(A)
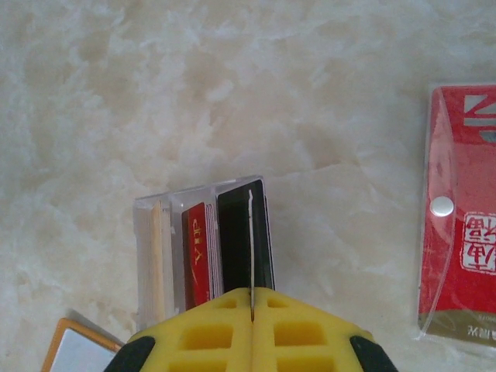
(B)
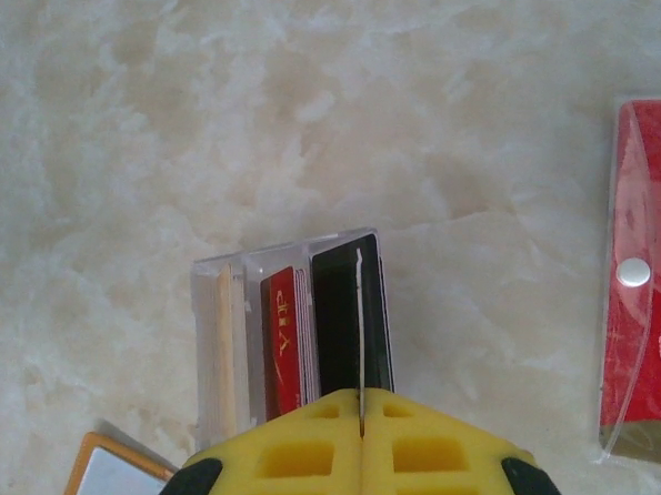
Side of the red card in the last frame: right.
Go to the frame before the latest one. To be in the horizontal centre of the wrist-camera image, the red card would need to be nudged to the left.
